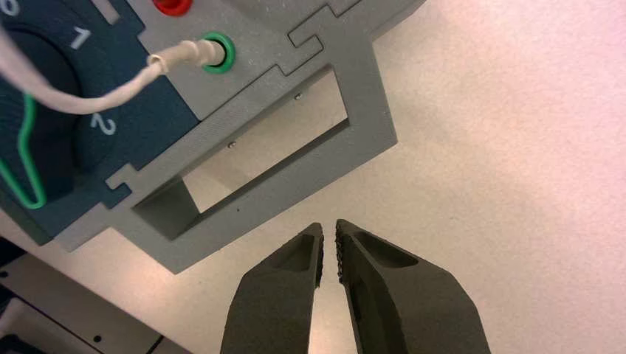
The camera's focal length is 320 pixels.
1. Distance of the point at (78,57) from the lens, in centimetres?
approximately 11.7 centimetres
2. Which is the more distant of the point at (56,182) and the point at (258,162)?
the point at (258,162)
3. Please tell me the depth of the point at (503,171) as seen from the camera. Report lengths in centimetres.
approximately 19.6 centimetres
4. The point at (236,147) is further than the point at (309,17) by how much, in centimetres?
approximately 11.3 centimetres
